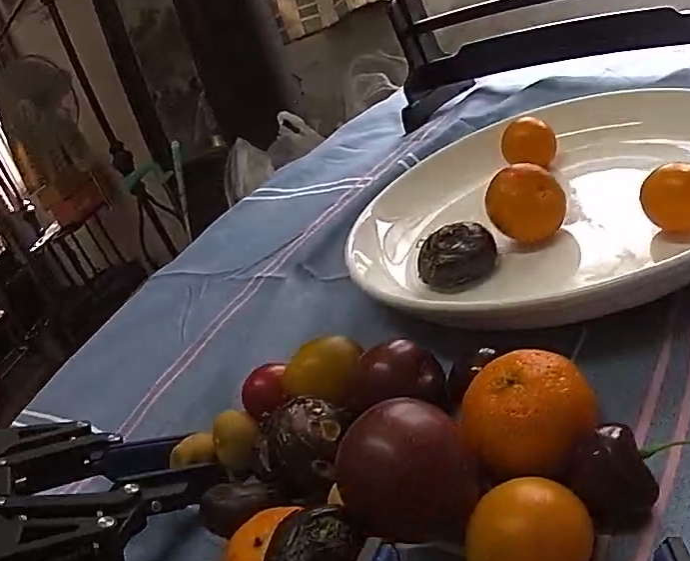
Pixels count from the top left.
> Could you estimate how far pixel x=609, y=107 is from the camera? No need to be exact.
40 centimeters.
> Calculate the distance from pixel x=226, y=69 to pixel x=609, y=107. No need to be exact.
151 centimeters.
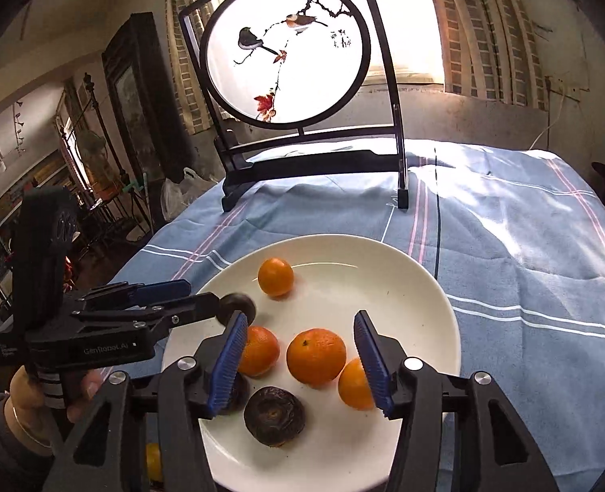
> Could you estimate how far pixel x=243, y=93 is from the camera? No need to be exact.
38 centimeters.
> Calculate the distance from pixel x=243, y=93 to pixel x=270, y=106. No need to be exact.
6 centimeters.
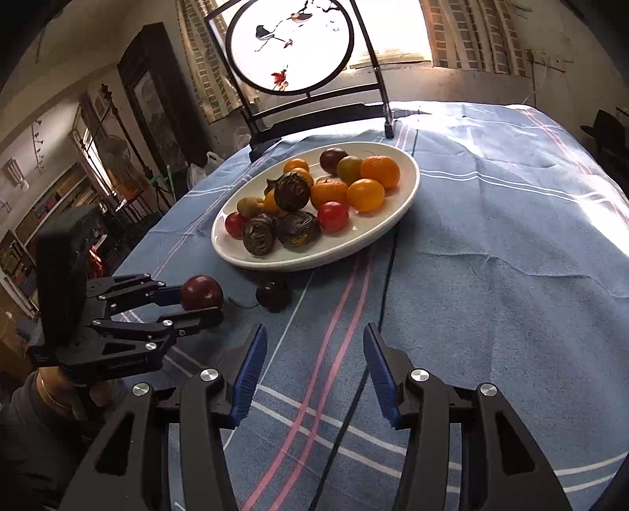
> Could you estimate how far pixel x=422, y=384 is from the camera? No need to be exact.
7 centimeters.
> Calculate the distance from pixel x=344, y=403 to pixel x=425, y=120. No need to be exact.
57 centimeters.
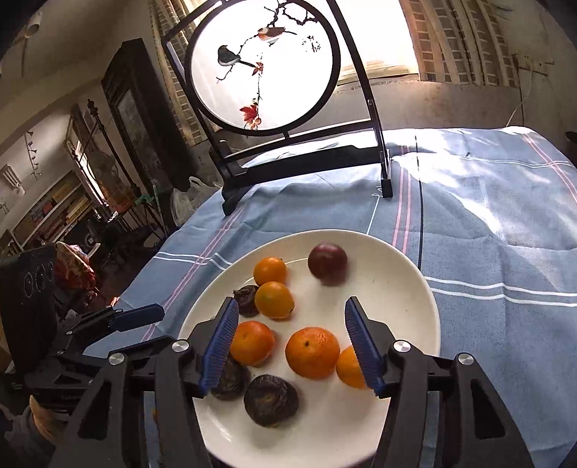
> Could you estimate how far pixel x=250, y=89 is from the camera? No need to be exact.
37 centimeters.
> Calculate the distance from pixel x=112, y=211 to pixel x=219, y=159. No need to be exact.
327 centimeters.
